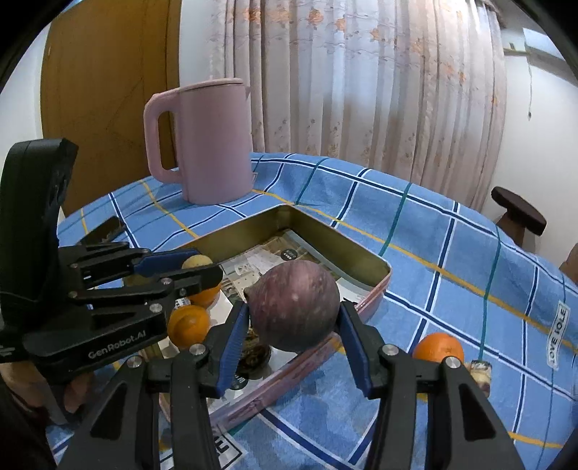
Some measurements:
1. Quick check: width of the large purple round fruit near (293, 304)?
47 millimetres.
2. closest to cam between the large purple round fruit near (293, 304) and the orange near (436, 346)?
The large purple round fruit.
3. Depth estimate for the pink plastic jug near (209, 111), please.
277 millimetres.
